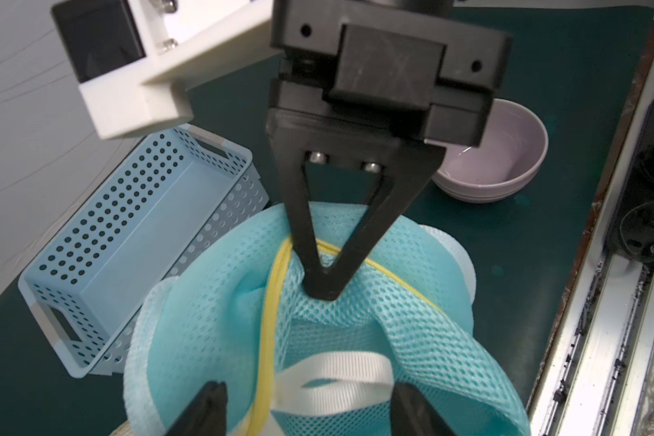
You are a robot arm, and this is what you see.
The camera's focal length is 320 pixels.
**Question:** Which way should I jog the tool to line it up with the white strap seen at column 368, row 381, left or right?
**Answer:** right

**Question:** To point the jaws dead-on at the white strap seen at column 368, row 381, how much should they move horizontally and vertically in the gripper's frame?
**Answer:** right by 2.4 cm / down by 2.4 cm

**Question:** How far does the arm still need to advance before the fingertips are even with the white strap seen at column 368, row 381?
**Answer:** 2.5 cm

